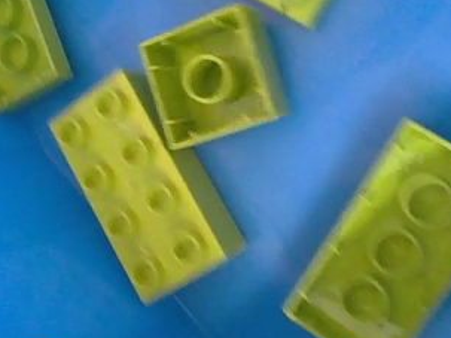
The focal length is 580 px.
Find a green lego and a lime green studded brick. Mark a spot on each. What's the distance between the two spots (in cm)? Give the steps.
Green lego: pixel (167, 222), depth ~ 17.3 cm
Lime green studded brick: pixel (5, 21), depth ~ 19.8 cm
Gap across the image ~ 8.7 cm
Depth gap = 19.8 - 17.3 = 2.5 cm
Distance = sqrt(gap across the image**2 + depth gap**2) = sqrt(8.7**2 + 2.5**2) = 9.1 cm
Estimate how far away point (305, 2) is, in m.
0.16
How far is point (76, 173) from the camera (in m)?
0.18
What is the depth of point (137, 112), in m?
0.17
